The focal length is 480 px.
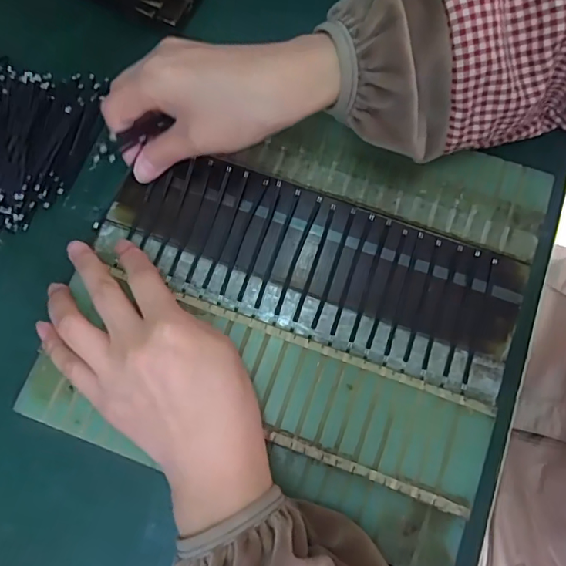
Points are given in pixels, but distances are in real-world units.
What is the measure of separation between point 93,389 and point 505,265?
25.9cm

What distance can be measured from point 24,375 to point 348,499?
207mm

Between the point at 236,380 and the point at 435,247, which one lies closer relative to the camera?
the point at 236,380

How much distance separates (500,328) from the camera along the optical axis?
0.296 meters

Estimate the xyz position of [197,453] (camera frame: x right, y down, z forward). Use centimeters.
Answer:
(-4.3, 8.5, 23.9)

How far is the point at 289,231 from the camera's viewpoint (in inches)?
12.35

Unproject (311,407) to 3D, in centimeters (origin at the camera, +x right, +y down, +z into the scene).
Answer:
(1.7, 7.3, 28.2)

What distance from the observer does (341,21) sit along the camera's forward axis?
26.9 centimetres

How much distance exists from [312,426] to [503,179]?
20.5cm

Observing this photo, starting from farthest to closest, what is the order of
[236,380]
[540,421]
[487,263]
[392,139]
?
[540,421] > [487,263] > [392,139] > [236,380]

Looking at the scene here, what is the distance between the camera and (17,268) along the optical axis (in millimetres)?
312

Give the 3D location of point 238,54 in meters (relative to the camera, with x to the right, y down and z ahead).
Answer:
(-0.025, -0.129, 0.269)

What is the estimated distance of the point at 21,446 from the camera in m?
0.284

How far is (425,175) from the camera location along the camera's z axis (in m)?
0.320

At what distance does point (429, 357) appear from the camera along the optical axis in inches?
11.53

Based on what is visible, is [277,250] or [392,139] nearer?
[392,139]

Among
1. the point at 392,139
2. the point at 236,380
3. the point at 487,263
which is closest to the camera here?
the point at 236,380

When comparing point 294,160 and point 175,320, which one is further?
point 294,160

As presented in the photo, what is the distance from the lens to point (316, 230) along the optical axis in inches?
12.23

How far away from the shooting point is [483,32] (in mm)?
259

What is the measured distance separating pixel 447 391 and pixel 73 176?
28.1 cm

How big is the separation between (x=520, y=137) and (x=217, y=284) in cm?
22.6

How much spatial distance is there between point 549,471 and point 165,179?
1.048 ft
